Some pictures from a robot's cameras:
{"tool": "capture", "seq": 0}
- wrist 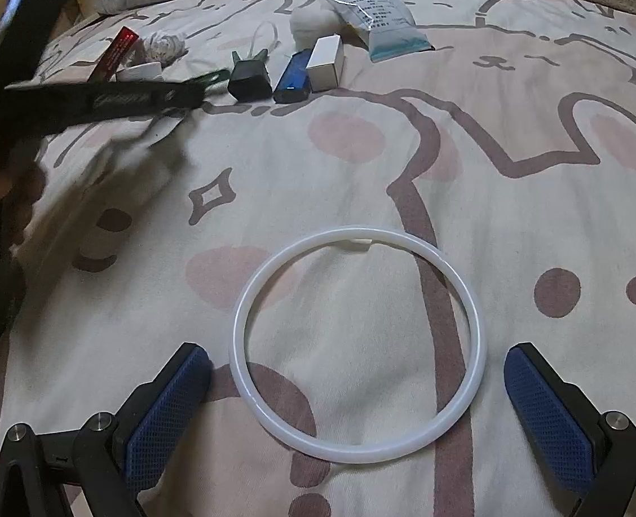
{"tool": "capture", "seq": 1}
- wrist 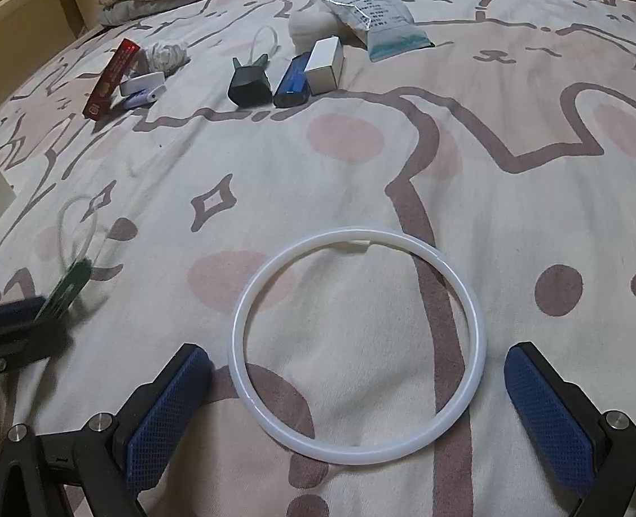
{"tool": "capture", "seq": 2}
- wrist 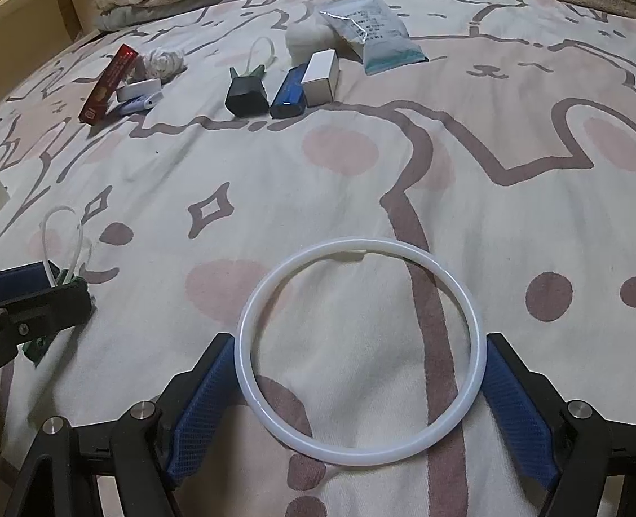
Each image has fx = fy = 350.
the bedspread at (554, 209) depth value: 129 mm.
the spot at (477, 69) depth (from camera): 231 mm.
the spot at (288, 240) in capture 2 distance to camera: 142 mm.
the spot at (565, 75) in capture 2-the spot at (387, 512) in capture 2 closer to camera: The spot at (387, 512) in capture 2.
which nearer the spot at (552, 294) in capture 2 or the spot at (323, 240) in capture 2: The spot at (552, 294) in capture 2.
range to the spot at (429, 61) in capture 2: 251 mm.
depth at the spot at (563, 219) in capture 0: 122 mm.
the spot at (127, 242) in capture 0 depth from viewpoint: 151 mm.
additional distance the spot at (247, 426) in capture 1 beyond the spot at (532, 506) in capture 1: 34 mm.
